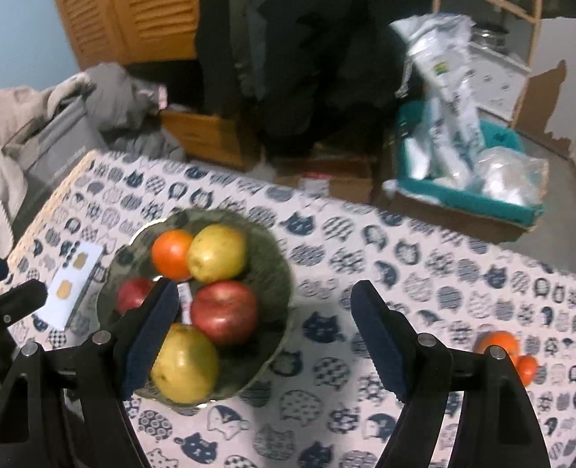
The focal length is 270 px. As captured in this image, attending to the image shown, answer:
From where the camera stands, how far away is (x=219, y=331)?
0.242 metres

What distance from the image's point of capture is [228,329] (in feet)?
0.801

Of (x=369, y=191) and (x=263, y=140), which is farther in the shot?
(x=263, y=140)

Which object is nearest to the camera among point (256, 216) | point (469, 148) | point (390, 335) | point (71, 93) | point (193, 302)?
point (390, 335)

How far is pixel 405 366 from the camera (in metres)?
0.069

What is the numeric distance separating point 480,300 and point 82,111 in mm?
803

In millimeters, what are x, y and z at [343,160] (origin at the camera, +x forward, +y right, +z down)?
(763, 162, -210)

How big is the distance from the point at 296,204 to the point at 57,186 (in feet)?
1.652

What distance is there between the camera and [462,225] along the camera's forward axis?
473 mm

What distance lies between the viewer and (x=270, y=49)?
0.420 meters

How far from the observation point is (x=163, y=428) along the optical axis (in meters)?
0.218

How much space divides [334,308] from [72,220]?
0.466 m

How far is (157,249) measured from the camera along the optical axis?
30.3 centimetres

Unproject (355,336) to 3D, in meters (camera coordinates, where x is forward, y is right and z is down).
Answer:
(0.274, 0.074, 0.111)

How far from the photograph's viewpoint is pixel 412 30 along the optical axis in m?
0.318

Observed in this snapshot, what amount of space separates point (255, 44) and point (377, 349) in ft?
1.772

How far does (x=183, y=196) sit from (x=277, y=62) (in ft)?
0.980

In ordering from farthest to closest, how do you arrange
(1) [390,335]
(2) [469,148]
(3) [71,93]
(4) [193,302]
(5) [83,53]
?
(5) [83,53] → (3) [71,93] → (2) [469,148] → (4) [193,302] → (1) [390,335]

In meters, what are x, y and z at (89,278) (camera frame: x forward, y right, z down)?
(0.331, -0.298, 0.074)

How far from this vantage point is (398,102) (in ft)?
1.675

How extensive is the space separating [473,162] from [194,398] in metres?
0.589

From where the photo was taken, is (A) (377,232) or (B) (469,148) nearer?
(A) (377,232)

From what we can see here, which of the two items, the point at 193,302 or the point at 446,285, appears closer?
the point at 193,302
